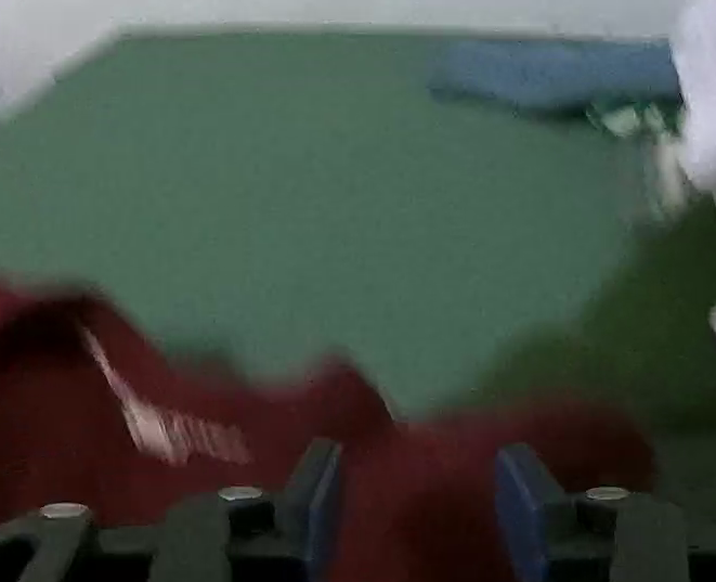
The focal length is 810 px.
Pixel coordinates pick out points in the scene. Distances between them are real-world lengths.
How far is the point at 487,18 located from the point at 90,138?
292 millimetres

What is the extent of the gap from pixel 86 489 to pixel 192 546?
0.17 meters

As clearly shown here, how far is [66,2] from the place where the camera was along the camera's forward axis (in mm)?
692

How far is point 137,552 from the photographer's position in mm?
86

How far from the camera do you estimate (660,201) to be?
35.8 centimetres

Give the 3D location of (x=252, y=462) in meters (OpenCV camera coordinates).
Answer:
(-0.031, 0.049, 0.229)

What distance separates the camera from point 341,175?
43.6 centimetres

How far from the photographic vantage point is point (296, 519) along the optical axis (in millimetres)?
98

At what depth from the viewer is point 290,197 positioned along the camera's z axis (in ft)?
1.40

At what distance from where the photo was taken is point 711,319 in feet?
0.94

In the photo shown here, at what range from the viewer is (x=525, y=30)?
540 mm

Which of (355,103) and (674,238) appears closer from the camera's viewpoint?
(674,238)

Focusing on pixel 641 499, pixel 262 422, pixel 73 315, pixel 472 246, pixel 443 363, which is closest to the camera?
pixel 641 499

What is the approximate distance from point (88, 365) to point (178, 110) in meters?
0.31

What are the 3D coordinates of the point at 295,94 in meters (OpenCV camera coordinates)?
(-0.042, -0.129, 0.521)

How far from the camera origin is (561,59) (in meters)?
0.45

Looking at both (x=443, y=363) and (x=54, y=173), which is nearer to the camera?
(x=443, y=363)

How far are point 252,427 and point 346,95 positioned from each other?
318mm

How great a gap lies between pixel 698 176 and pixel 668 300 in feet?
0.17

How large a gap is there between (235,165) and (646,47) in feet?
0.79

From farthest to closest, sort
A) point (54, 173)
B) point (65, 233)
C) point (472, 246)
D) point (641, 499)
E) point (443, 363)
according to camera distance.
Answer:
point (54, 173), point (65, 233), point (472, 246), point (443, 363), point (641, 499)

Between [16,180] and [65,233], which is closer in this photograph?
[65,233]

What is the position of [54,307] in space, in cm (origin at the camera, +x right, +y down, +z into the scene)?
(-10.9, 0.6, 27.6)
